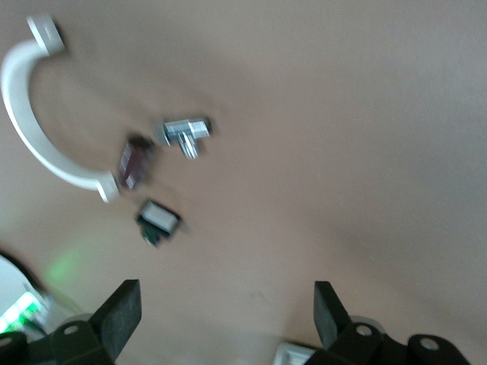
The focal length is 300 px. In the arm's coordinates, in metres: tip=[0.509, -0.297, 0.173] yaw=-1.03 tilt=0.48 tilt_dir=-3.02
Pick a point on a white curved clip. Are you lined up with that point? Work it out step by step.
White curved clip: at (20, 60)
Spot straight below the gripper: (270, 161)
Gap right in the image: about -0.259 m
Gap up in the image: about 0.102 m
Image right, in the arm's axes = (cos(yaw), sin(yaw)) = (cos(-1.03), sin(-1.03)) = (0.515, -0.857)
Image up, in the arm's axes = (-sin(yaw), cos(yaw)) = (0.857, 0.515)
Move = gap right * image right + gap up * image up = -0.259 * (0.515, -0.857) + 0.102 * (0.857, 0.515) = (-0.046, 0.274) m
Goal = tip + move = (0.509, -0.297) + (-0.046, 0.274) = (0.463, -0.023) m
Distance to move = sqrt((-0.046)^2 + 0.274^2) = 0.278 m
Lined up (within 0.02 m)? 0.278 >= 0.02, so no
